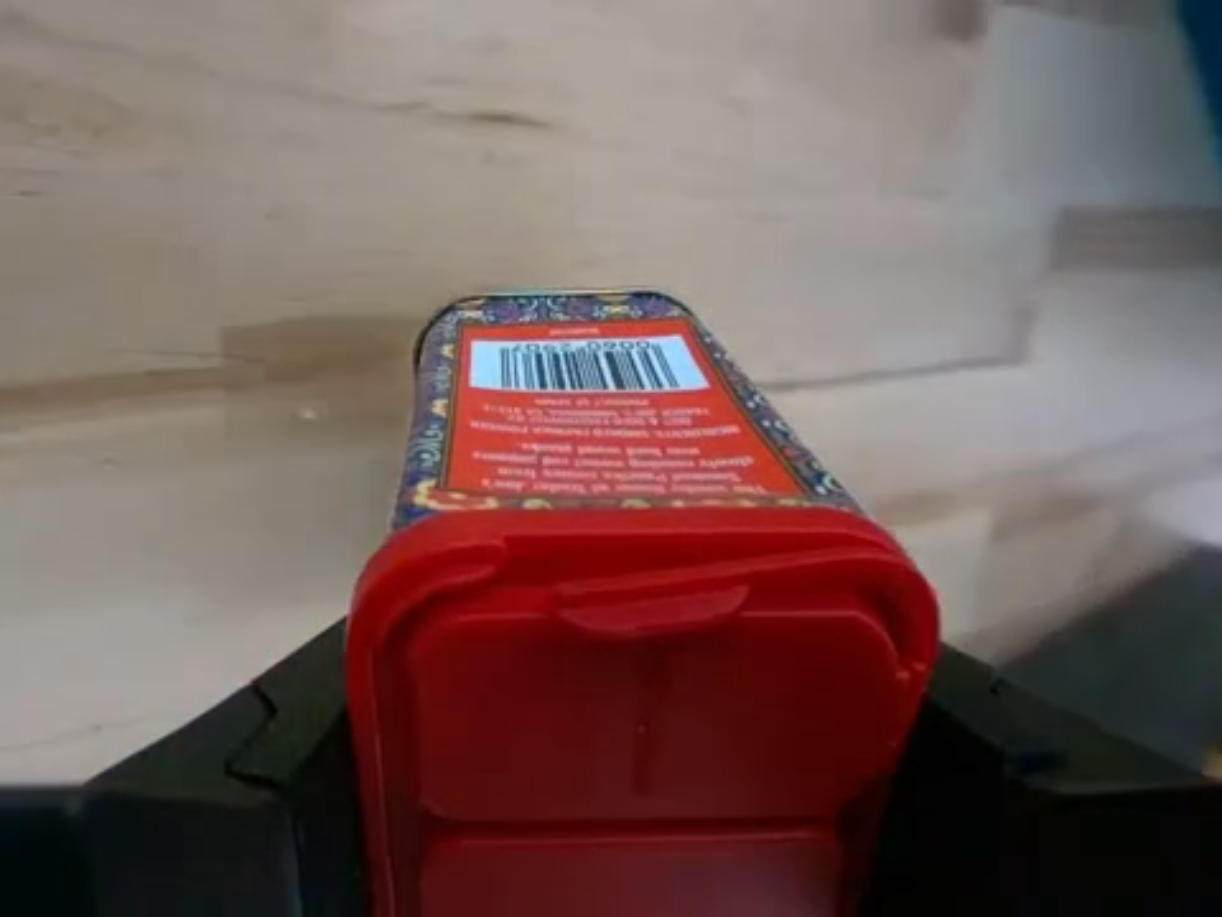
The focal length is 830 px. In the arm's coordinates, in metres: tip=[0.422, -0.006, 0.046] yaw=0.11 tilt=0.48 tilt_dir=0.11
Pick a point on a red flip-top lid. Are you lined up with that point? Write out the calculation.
Red flip-top lid: at (637, 673)
Spot straight below the gripper: (428, 472)
Error right in the picture ≈ -0.020 m, ignoring height (the point only appears right of the landing spot because of the viewpoint)
Error up in the picture ≈ 0.019 m, ignoring height (the point only appears below the landing spot because of the viewpoint)
Picture right, in the arm's axes = (cos(yaw), sin(yaw)) = (cos(0.11), sin(0.11)) = (0.994, 0.110)
Picture up, in the arm's axes = (-sin(yaw), cos(yaw)) = (-0.110, 0.994)
Move = error right × picture right + error up × picture up = -0.020 × (0.994, 0.110) + 0.019 × (-0.110, 0.994) = (-0.022, 0.017) m
New position = tip + move = (0.422, -0.006) + (-0.022, 0.017) = (0.400, 0.011) m
Length of the move = √((-0.022)² + 0.017²) = 0.028 m
Lined up (within 0.02 m)? 0.028 ≥ 0.02, so no
